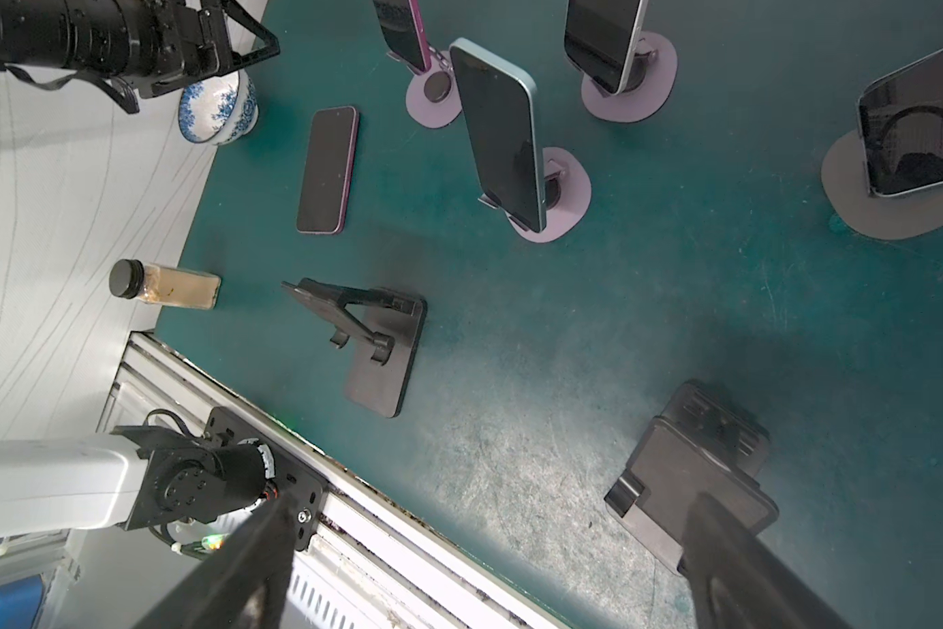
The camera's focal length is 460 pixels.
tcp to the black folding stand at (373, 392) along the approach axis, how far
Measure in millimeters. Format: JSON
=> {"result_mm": 306}
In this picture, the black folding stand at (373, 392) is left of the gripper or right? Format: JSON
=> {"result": "left"}
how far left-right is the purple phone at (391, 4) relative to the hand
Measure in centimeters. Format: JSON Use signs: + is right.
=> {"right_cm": -8.4}
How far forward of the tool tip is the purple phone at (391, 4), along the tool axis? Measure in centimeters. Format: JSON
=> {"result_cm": 39.4}
